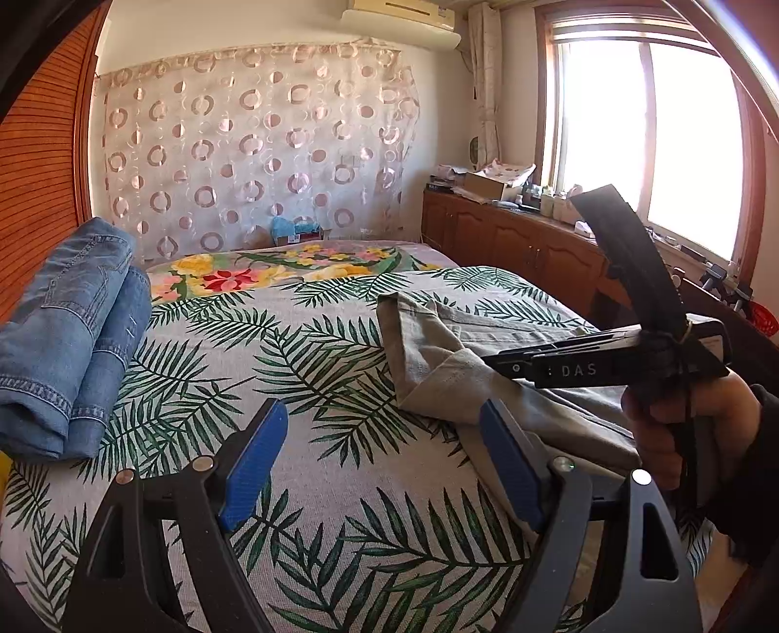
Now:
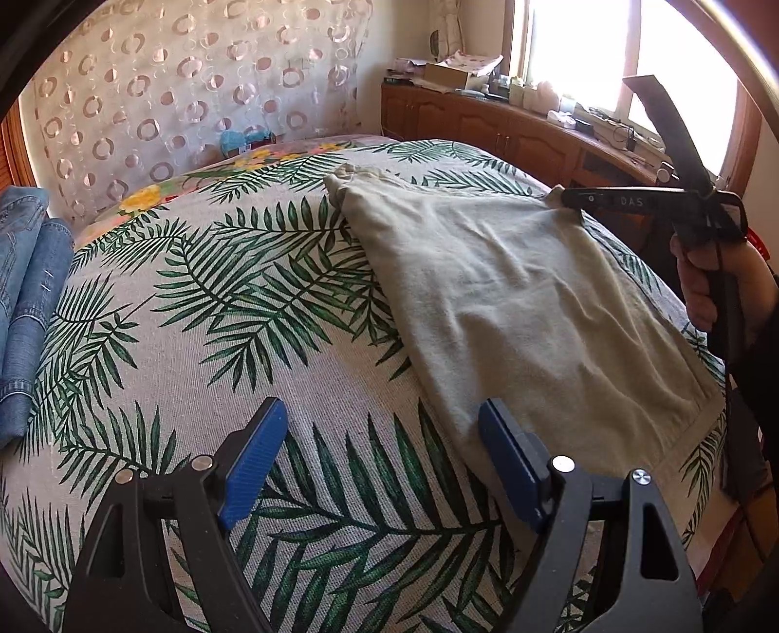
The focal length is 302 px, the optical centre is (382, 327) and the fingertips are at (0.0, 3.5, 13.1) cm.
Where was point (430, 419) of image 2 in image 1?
[485, 493]
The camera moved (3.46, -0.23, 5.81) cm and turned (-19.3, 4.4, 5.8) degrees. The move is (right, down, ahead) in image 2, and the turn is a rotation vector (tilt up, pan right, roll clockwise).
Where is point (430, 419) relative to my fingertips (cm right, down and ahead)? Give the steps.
Match in image 1: (485, 493)
Lens distortion: too large to triangulate
Depth ≈ 11.8 cm
Right of the camera = (x - centre x) * depth / focal length = (430 - 382) * 11.8 / 302 = 1.9 cm
Down from the camera = (y - centre y) * depth / focal length = (419 - 327) * 11.8 / 302 = 3.6 cm
From the fingertips = (right, down, depth) - fingertips = (1.9, 3.6, 11.8) - (0.0, 3.5, 13.1) = (1.9, 0.1, -1.3) cm
If I closed now, would that point be between the fingertips? yes
